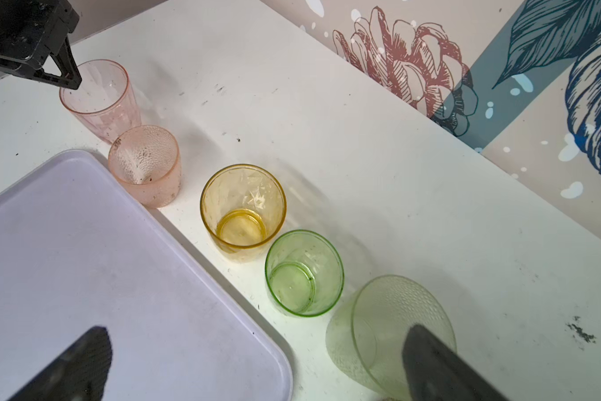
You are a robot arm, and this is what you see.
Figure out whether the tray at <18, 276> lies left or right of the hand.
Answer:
left
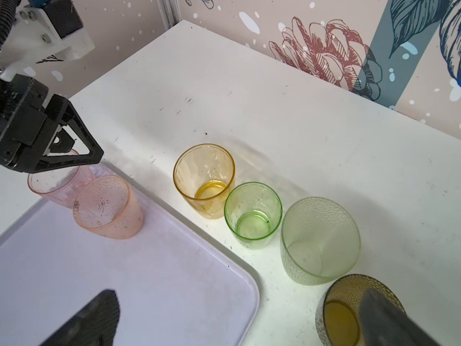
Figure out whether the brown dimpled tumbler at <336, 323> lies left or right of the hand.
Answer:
right
